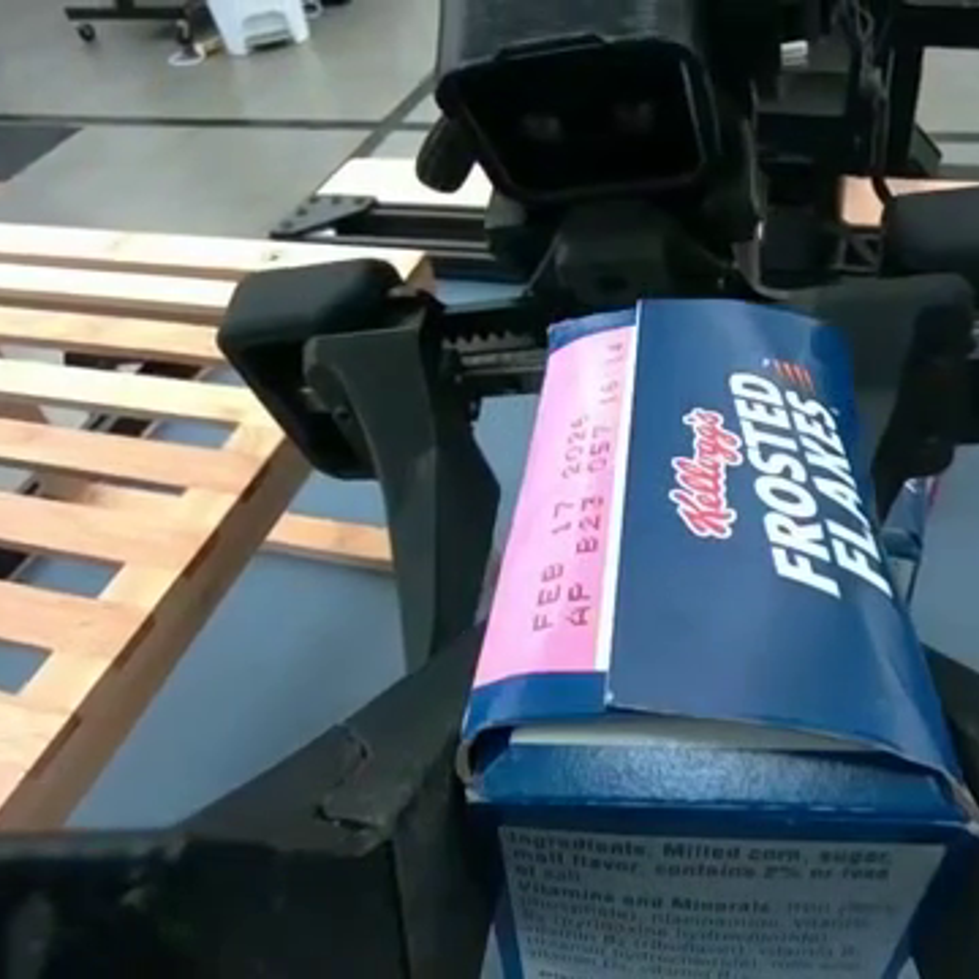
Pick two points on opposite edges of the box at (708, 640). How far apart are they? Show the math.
Real span ≈ 4.0 cm
Endpoints: (485, 640), (915, 640)
Span in the image = 915 - 485 = 430 px
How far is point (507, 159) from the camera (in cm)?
17.6
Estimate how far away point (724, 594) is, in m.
0.08
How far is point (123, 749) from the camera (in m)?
0.37
